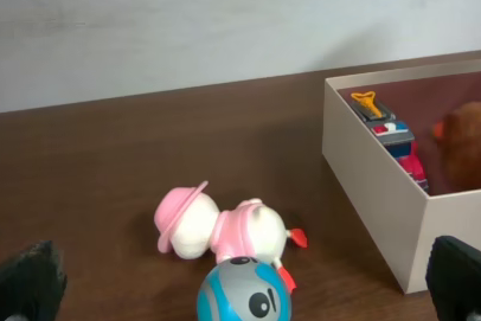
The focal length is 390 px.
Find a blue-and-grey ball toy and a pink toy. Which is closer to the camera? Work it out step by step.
Blue-and-grey ball toy: at (243, 295), depth ≈ 22.0 cm
Pink toy: at (243, 232), depth ≈ 28.4 cm
Comparison: 22.0 < 28.4
Answer: blue-and-grey ball toy
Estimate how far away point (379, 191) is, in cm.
29.7
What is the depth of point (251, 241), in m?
0.280
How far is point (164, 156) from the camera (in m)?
0.458
